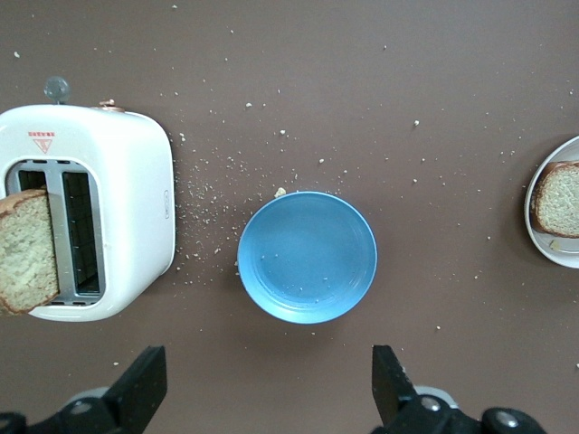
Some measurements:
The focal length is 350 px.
**Hooking the white toaster and towing it leftward across the picture would take it which way, toward the centre or away from the centre?**
away from the centre

**Which border of the image, left or right, is nearer to the white toaster?**
left

